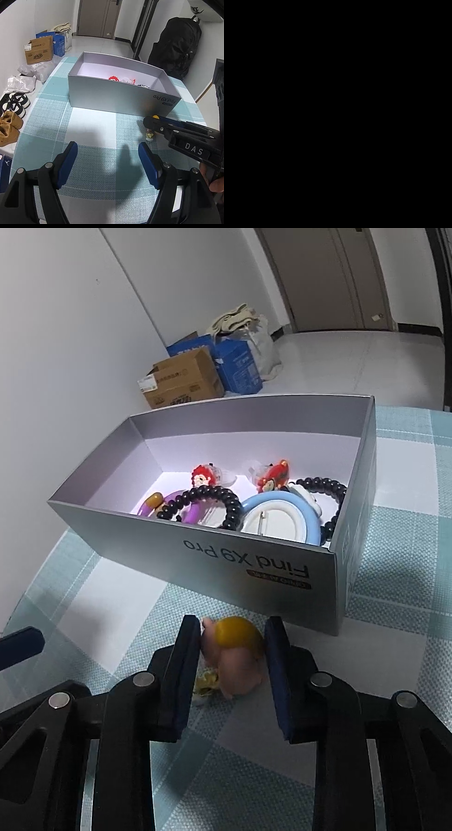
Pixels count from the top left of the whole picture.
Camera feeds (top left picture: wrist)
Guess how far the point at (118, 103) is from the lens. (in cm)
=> About 16.4 cm from the camera.
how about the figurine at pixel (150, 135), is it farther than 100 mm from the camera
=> yes
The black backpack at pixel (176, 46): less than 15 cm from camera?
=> no
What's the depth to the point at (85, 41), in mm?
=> The camera is 1587 mm from the point at (85, 41).
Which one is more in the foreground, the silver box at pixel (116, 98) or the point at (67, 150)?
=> The point at (67, 150) is the nearer one.
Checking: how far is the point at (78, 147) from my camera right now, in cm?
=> About 13.1 cm.
